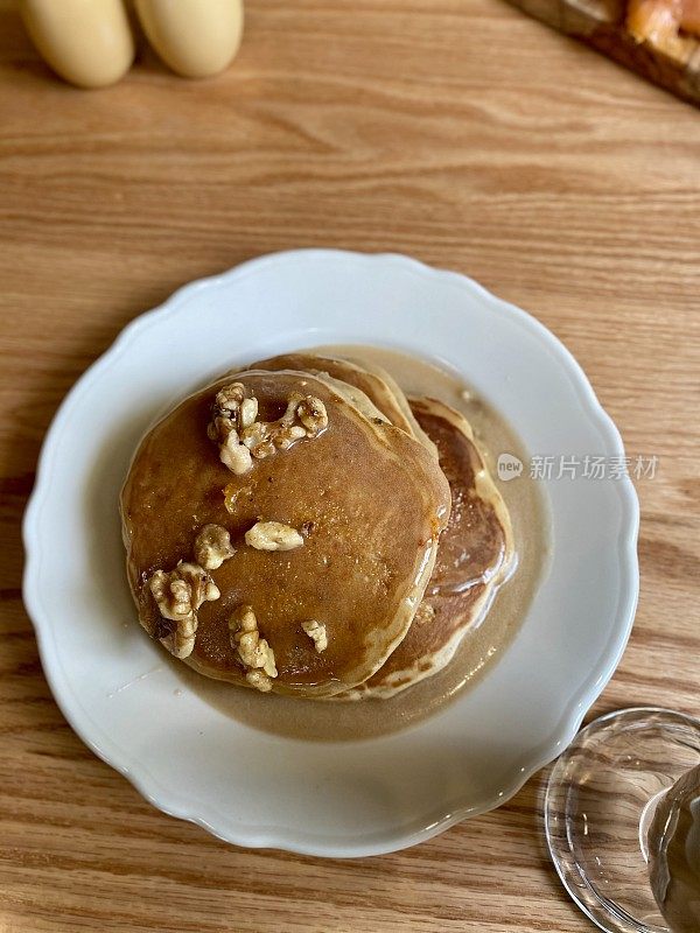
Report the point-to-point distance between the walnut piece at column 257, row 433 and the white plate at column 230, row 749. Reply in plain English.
Straight-line distance, the walnut piece at column 257, row 433 to the white plate at column 230, row 749: 12.2 cm.
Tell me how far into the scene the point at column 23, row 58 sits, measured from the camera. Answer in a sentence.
The camera is separated from the point at column 23, row 58 by 59.2 cm.
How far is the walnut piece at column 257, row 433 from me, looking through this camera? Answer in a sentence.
The estimated depth of the walnut piece at column 257, row 433 from the camera is 45.0 cm.
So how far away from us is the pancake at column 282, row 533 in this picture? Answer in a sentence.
The camera's distance to the pancake at column 282, row 533 comes out to 44.4 cm.
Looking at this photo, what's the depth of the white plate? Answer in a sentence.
Along the camera's viewing axis, the white plate is 47.3 cm out.
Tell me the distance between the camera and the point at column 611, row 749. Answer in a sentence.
In camera coordinates, the point at column 611, row 749 has a depth of 48.8 cm.
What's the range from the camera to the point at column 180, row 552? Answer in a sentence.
The estimated depth of the point at column 180, row 552 from the camera is 45.9 cm.
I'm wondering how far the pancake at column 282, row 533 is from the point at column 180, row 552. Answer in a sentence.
The vector from the point at column 180, row 552 to the pancake at column 282, row 533 has a length of 4.2 cm.
